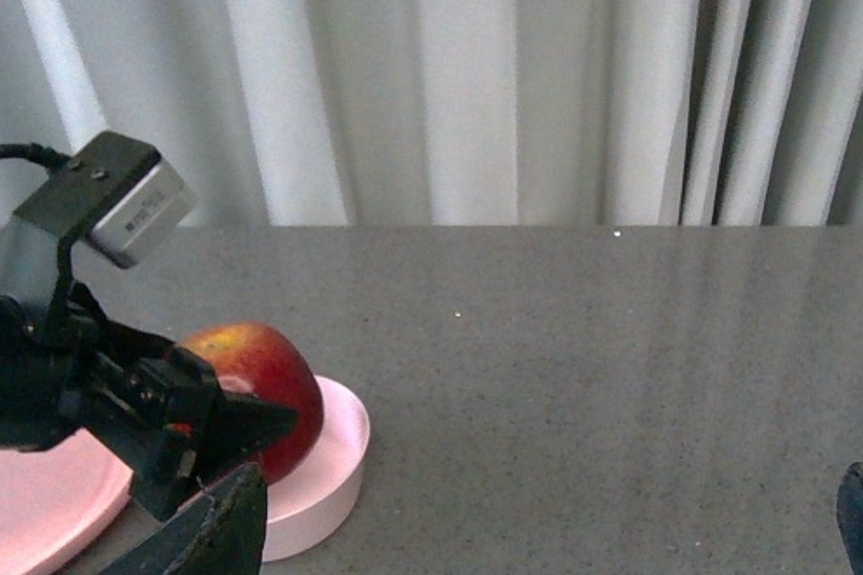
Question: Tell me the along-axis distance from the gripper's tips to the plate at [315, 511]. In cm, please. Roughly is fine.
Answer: 19 cm

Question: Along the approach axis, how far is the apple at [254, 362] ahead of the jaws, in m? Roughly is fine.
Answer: 0.22 m

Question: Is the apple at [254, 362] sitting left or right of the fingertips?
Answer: left

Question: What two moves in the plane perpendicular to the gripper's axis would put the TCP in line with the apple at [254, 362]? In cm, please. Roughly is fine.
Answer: 13 cm to the left, 12 cm down

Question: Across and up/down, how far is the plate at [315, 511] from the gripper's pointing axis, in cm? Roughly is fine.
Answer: 10 cm to the left, 19 cm down

